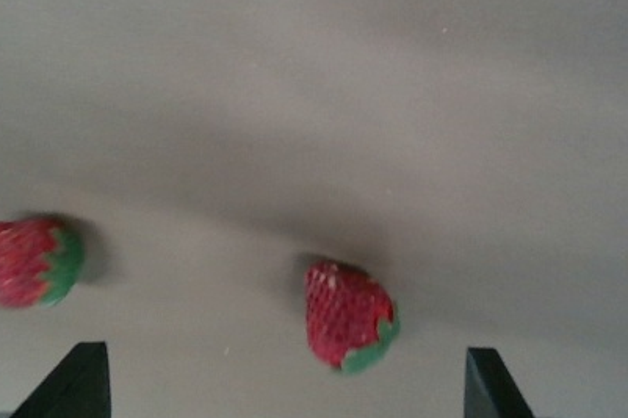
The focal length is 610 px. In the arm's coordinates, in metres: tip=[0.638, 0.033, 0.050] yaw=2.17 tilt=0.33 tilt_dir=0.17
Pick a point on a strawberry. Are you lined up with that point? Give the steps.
Strawberry: at (351, 313)
Spot straight below the gripper: (322, 244)
Error right in the picture ≈ 0.012 m
Error up in the picture ≈ -0.016 m
Picture right, in the arm's axes = (cos(yaw), sin(yaw)) = (cos(2.17), sin(2.17)) = (-0.564, 0.826)
Picture up, in the arm's axes = (-sin(yaw), cos(yaw)) = (-0.826, -0.564)
Move = error right × picture right + error up × picture up = 0.012 × (-0.564, 0.826) + (-0.016) × (-0.826, -0.564) = (0.006, 0.019) m
Target = tip + move = (0.638, 0.033) + (0.006, 0.019) = (0.644, 0.052) m
Distance to move = √(0.006² + 0.019²) = 0.01992 m
Lined up (within 0.02 m)? 0.01992 < 0.02, so yes
